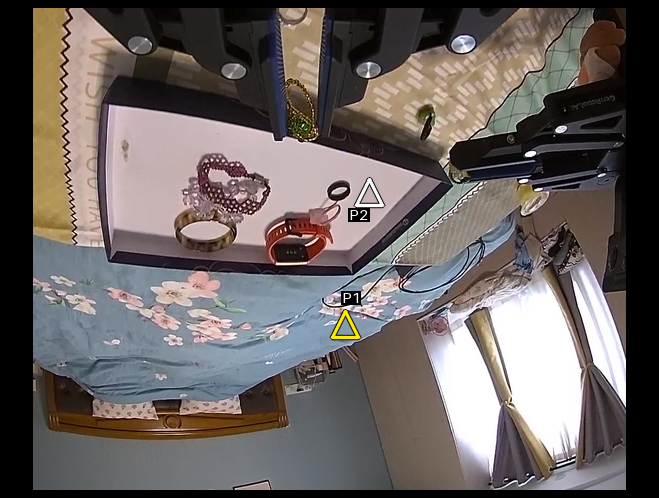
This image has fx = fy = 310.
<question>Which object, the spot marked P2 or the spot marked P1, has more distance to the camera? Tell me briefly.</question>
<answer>The spot marked P1.</answer>
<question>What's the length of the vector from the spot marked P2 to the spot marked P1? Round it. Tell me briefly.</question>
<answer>Approximately 98 cm.</answer>
